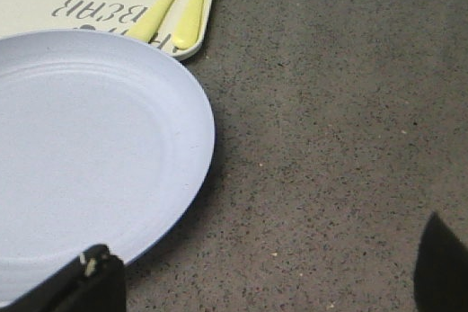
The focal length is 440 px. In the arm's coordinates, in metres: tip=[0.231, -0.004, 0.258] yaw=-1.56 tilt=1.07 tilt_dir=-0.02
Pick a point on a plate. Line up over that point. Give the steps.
Plate: at (93, 125)
Going straight down, the gripper lands: below the image
Error right in the image ≈ -0.123 m
Error up in the image ≈ 0.184 m
Image right, in the arm's axes = (cos(yaw), sin(yaw)) = (cos(-1.56), sin(-1.56)) = (0.011, -1.000)
Image up, in the arm's axes = (-sin(yaw), cos(yaw)) = (1.000, 0.011)
Move = error right × image right + error up × image up = -0.123 × (0.011, -1.000) + 0.184 × (1.000, 0.011) = (0.183, 0.125) m
New position = tip + move = (0.231, -0.004) + (0.183, 0.125) = (0.414, 0.121) m
Distance to move = √(0.183² + 0.125²) = 0.222 m
Lined up before the move (within 0.02 m)? 0.222 ≥ 0.02, so no
